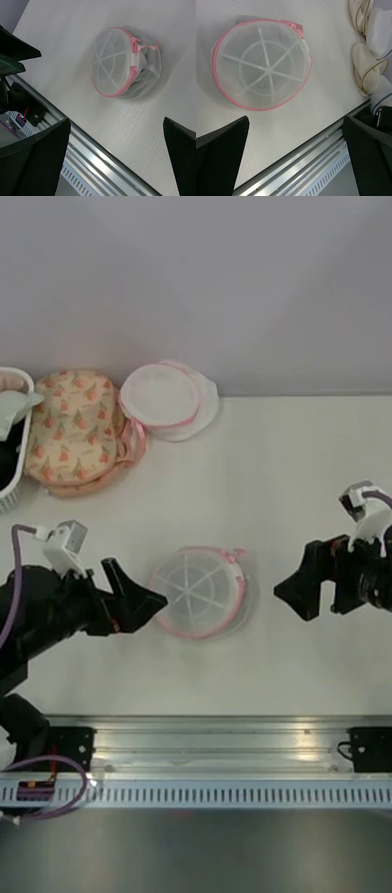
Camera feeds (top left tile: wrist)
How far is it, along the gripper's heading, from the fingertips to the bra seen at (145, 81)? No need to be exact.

Approximately 0.16 meters

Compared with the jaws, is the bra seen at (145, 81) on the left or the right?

Right

